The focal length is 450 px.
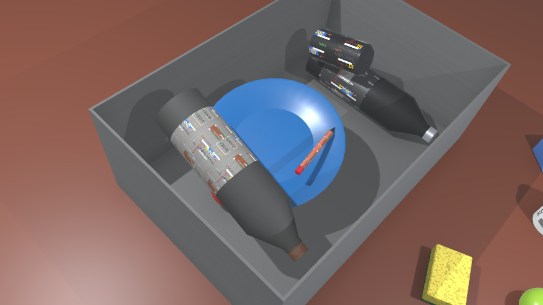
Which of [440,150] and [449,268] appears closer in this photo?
[449,268]

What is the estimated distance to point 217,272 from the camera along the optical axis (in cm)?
67.6

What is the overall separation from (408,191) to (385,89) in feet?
0.706

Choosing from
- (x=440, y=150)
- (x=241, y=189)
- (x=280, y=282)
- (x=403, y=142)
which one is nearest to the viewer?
(x=241, y=189)

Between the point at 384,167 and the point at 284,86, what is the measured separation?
0.878 ft

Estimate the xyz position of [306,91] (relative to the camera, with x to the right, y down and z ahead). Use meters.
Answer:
(0.065, -0.115, 0.841)

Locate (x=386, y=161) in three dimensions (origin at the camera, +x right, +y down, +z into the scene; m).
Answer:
(0.238, 0.019, 0.926)

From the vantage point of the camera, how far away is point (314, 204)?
0.854 m

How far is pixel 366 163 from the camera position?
3.020 ft

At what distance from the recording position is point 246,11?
1.174 m

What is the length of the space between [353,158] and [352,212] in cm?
12.6

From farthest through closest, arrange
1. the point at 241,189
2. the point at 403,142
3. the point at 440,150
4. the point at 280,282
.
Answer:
the point at 403,142 > the point at 440,150 > the point at 280,282 > the point at 241,189

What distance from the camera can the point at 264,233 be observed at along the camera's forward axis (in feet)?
2.201

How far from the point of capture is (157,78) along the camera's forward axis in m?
0.736

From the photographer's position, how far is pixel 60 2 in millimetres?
1134

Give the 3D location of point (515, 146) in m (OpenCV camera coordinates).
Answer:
(0.533, -0.013, 0.982)

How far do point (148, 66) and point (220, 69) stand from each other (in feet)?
0.846

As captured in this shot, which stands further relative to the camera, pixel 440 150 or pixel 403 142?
pixel 403 142

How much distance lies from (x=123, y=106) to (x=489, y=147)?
2.483ft

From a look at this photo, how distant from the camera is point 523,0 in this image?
1302 mm

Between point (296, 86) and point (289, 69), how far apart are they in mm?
224

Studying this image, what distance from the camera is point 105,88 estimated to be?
98.2 centimetres

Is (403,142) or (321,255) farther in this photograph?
(403,142)
